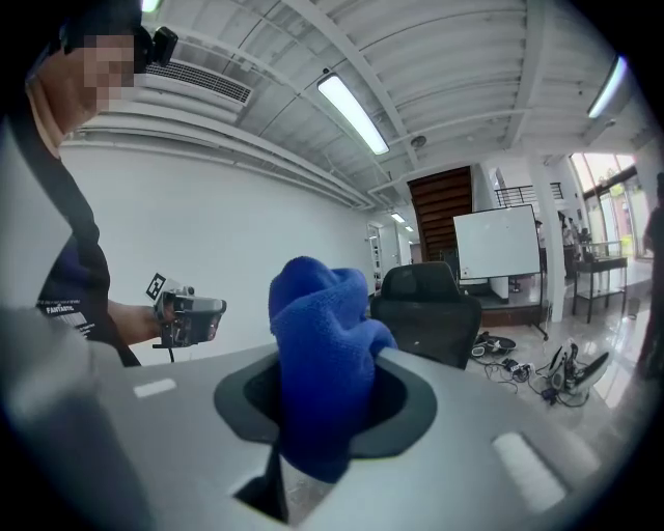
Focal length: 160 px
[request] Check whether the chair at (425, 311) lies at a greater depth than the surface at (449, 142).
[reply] No
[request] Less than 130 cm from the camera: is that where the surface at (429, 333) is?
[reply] Yes
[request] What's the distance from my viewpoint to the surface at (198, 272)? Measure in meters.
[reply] 1.272
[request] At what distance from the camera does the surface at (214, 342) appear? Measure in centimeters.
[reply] 127.9
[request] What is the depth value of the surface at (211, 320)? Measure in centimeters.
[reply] 24.6
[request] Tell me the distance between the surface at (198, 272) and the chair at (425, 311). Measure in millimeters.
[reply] 1827
